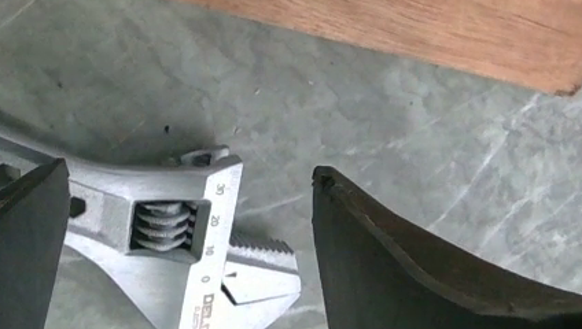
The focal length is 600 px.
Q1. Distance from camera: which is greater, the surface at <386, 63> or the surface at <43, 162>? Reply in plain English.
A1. It would be the surface at <386, 63>.

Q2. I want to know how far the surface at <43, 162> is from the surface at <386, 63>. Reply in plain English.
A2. It's about 117 millimeters.

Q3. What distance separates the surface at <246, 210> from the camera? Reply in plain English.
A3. The surface at <246, 210> sits about 201 millimeters away.

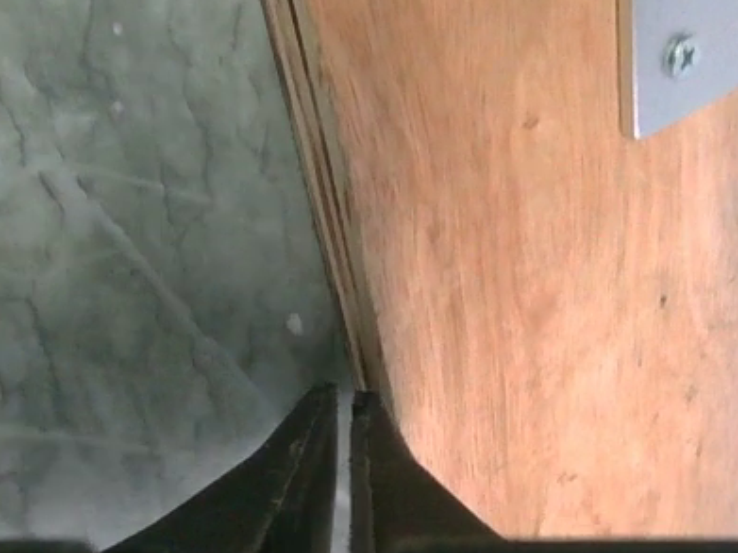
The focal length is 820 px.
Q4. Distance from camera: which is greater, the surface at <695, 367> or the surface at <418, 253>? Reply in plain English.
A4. It would be the surface at <695, 367>.

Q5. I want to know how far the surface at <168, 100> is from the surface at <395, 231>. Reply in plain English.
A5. It's about 45 millimeters.

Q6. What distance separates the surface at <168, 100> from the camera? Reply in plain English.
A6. The surface at <168, 100> sits about 117 millimeters away.

